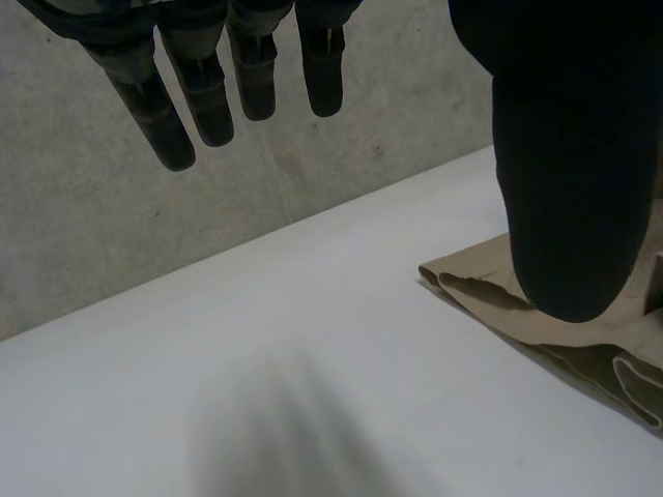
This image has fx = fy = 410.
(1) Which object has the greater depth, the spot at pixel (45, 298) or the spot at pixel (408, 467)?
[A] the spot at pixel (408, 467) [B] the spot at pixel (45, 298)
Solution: B
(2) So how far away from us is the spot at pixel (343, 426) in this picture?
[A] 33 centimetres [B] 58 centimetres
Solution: A
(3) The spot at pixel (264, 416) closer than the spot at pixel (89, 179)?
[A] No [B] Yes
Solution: B
